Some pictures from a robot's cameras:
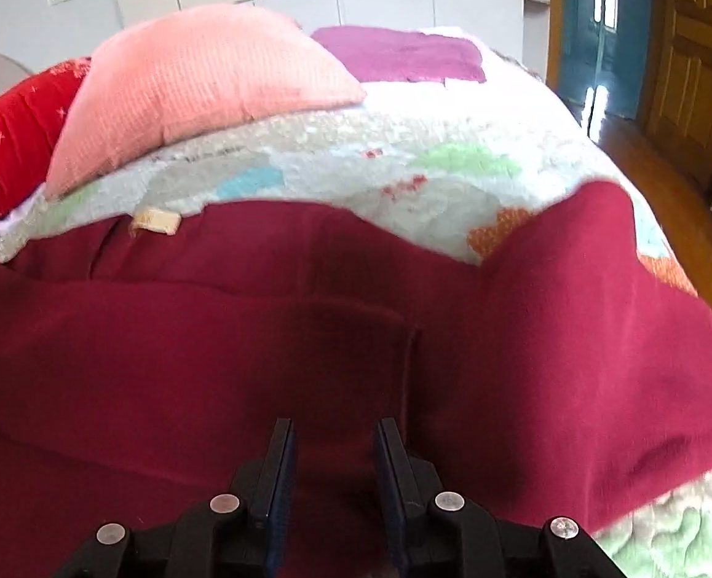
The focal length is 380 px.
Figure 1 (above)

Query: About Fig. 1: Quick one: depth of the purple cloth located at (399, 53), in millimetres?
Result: 574 mm
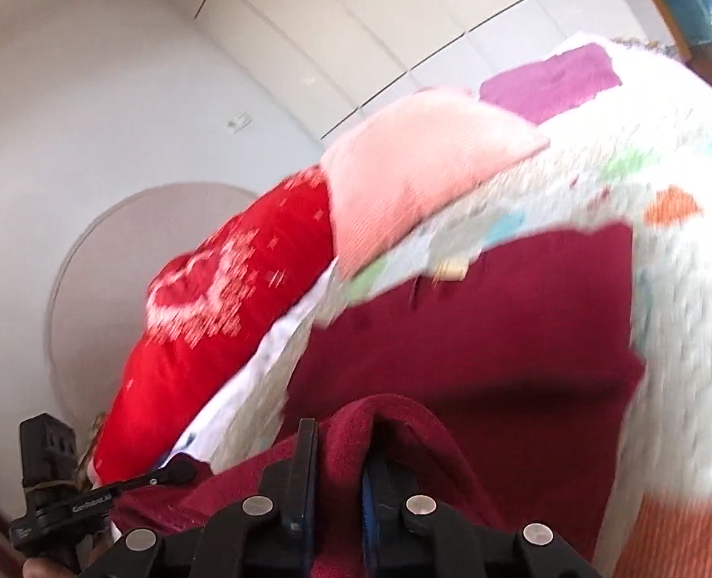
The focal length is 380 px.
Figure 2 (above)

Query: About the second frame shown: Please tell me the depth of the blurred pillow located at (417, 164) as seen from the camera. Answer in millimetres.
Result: 575 mm
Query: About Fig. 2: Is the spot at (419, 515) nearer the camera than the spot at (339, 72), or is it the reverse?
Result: the spot at (419, 515)
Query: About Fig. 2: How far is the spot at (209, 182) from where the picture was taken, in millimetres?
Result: 1869 mm
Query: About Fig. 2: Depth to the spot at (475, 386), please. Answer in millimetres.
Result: 262 mm
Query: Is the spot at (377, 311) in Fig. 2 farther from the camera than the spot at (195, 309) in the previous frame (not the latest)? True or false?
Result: true
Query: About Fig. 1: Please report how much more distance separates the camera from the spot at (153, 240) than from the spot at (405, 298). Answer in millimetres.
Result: 77 mm
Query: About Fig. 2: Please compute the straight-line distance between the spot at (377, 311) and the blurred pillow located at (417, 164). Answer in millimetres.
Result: 255 mm
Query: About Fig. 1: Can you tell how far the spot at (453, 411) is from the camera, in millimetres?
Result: 126 mm
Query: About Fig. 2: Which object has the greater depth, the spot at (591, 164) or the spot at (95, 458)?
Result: the spot at (95, 458)
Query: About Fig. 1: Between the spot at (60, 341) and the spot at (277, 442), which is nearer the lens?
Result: the spot at (277, 442)
